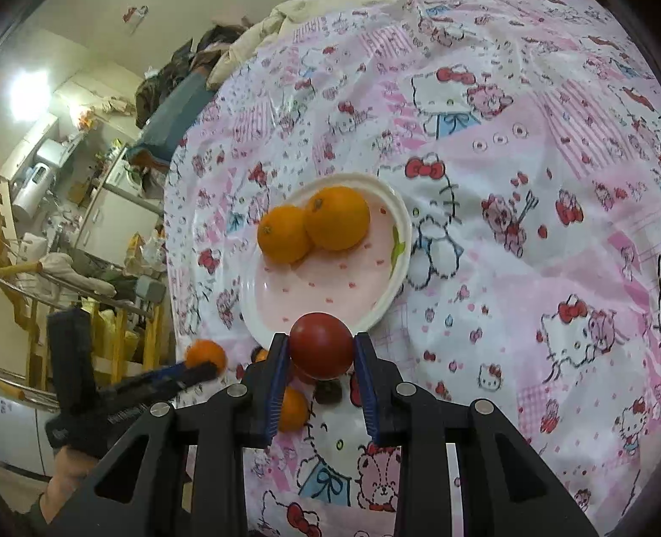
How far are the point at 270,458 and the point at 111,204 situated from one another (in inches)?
107.99

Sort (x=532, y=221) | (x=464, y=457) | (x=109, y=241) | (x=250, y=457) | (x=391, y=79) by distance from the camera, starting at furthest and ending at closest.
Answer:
(x=109, y=241)
(x=391, y=79)
(x=250, y=457)
(x=532, y=221)
(x=464, y=457)

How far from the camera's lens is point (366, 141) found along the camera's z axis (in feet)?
0.94

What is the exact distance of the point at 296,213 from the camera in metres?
0.27

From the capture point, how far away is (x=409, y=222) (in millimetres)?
204

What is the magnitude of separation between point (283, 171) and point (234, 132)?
236 mm

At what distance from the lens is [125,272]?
1693 millimetres

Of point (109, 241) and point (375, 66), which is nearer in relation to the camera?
point (375, 66)

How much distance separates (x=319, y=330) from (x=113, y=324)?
2.01m

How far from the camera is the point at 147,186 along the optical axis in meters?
0.72

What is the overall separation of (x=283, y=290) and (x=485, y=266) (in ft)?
0.68

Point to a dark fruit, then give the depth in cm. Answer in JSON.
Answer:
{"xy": [327, 392], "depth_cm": 21.4}

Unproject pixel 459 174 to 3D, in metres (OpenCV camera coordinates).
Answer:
(0.112, -0.082, 0.198)

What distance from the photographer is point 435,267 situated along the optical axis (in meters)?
0.19

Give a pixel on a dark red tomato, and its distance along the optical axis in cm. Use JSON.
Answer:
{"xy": [320, 346], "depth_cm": 11.1}

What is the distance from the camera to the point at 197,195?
470 millimetres

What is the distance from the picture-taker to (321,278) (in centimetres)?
26.8

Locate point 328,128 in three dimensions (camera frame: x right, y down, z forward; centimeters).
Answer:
(-0.1, -18.5, 31.2)

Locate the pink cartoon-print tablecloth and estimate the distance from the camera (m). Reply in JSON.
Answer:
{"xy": [523, 230], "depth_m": 0.162}

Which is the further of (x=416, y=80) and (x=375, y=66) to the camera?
(x=375, y=66)
